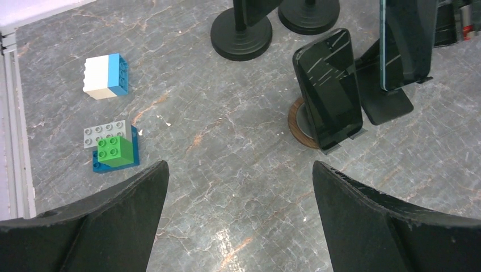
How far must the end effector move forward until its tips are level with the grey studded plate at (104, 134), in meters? 0.152
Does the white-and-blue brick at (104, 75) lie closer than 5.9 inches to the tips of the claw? no
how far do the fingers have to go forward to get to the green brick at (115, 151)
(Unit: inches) 4.6
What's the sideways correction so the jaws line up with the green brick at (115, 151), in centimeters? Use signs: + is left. +17.3
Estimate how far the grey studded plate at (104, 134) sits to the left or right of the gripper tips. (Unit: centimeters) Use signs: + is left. +20.3
